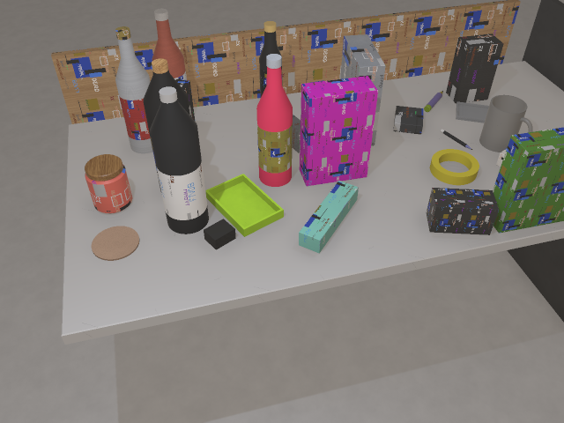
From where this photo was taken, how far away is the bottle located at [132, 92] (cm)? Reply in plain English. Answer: 123.6 cm from the camera.
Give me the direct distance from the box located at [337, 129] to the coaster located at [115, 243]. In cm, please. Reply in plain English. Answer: approx 51.8 cm
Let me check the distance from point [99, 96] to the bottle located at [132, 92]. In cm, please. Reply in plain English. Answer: It's about 36.3 cm.
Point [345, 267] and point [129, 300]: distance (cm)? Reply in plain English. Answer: About 41.6 cm, straight-line.
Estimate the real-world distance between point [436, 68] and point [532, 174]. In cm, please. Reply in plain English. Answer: I'd say 84.6 cm.
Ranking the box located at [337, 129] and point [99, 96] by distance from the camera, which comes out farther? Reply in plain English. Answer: point [99, 96]
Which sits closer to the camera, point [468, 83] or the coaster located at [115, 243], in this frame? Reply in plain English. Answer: The coaster located at [115, 243] is closer.
